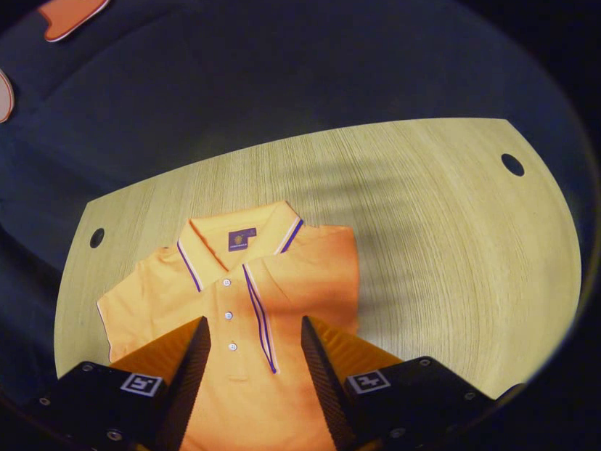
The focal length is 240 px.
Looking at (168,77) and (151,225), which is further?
(151,225)

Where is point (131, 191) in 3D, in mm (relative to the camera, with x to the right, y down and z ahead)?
(-358, -85, 397)

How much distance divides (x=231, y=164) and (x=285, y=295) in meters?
0.262

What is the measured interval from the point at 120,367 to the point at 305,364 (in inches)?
7.07

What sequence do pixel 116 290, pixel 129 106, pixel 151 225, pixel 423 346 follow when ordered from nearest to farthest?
1. pixel 423 346
2. pixel 129 106
3. pixel 116 290
4. pixel 151 225

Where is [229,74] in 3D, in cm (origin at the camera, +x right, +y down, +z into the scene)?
(-7.6, -21.7, 22.6)

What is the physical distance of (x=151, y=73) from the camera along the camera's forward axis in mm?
189

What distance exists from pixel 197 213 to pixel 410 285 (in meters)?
0.309

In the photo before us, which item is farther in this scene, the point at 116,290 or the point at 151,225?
the point at 151,225

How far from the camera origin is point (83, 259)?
0.319 metres

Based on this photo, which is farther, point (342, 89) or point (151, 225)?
point (151, 225)

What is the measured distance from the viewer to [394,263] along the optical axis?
23.9 cm

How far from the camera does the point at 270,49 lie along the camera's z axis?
0.197 metres

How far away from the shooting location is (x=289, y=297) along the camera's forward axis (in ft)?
0.774

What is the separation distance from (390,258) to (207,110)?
32.6cm

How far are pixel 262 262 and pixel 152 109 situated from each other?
0.964 ft

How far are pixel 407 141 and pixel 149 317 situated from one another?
0.474 metres

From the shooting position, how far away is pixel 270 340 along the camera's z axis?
0.212 metres

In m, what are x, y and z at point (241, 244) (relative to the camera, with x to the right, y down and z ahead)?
(-0.074, 0.027, 0.285)

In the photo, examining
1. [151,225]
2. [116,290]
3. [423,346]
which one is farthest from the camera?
[151,225]

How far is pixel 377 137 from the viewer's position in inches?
13.21

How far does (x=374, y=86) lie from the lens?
0.268 meters

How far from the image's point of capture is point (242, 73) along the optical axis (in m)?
0.229
